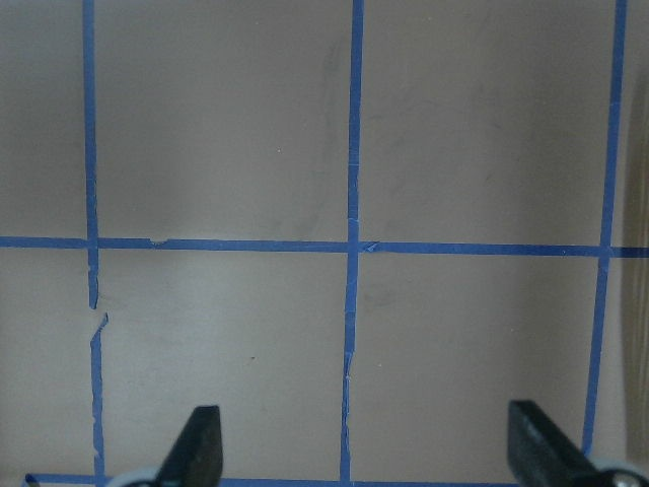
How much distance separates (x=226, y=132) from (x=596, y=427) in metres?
0.46

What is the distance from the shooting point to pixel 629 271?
1.468ft

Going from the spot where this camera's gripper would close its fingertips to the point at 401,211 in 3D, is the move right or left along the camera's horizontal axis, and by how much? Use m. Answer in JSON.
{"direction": "right", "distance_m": 0.058}

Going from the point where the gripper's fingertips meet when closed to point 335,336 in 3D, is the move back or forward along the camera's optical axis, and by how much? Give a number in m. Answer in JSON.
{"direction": "forward", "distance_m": 0.297}

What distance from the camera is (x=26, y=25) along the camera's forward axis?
0.42 m

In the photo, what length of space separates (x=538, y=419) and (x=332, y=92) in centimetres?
35.5

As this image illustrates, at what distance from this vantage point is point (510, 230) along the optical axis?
0.44 meters

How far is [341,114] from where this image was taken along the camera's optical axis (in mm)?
431

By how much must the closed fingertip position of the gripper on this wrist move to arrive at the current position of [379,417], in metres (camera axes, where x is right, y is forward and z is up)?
(0.041, 0.307, -0.114)

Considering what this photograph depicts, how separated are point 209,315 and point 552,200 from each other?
0.34 meters

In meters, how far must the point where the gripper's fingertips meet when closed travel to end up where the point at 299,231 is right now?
0.29

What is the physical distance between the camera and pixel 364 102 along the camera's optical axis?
429mm

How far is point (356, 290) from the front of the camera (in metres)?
0.45

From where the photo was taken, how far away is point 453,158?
43.5 centimetres

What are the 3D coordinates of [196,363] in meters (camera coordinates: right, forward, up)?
(-0.127, 0.460, -0.117)

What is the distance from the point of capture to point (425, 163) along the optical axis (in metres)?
0.44

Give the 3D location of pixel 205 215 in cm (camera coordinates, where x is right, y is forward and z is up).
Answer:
(-11.4, 44.2, 2.6)

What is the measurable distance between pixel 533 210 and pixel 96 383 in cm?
45.2

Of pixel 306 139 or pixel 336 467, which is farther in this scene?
pixel 336 467

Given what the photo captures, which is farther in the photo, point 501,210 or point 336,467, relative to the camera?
point 336,467

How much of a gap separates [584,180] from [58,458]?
1.905 feet

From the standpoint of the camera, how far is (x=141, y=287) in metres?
0.45

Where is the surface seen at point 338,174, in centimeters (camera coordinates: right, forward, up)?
(1.1, 43.7, 6.5)

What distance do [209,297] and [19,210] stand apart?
19.5 centimetres

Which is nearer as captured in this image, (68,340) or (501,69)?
(501,69)
